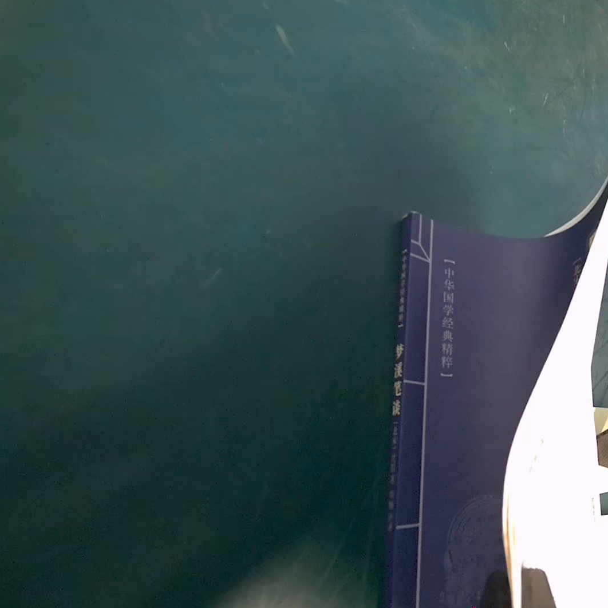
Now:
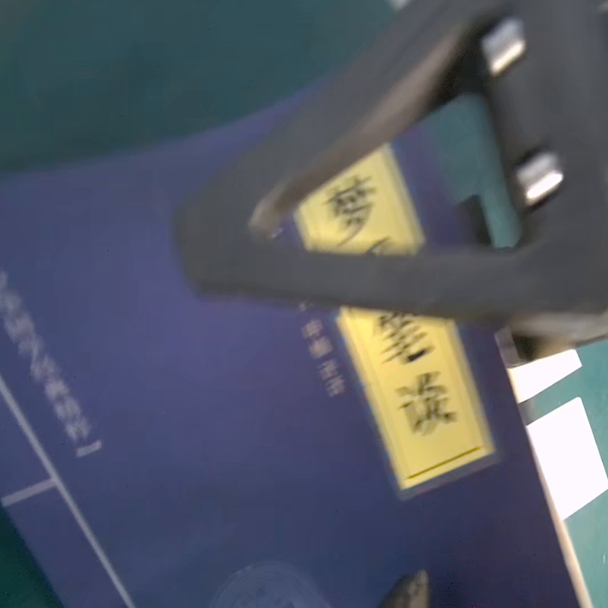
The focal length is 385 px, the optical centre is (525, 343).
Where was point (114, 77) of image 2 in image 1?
[438, 155]
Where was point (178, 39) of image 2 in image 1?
[468, 138]
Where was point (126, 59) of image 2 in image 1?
[444, 145]
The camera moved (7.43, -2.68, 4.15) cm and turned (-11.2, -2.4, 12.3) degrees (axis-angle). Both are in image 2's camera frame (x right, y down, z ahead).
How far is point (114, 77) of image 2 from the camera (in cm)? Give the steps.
In image 1: (438, 155)
Lens distortion: small, but non-square pixels can throw off triangulation
Depth by eye ≈ 11.9 cm
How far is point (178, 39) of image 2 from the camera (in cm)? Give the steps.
In image 1: (468, 138)
Lens distortion: small, but non-square pixels can throw off triangulation
Depth by eye ≈ 13.2 cm
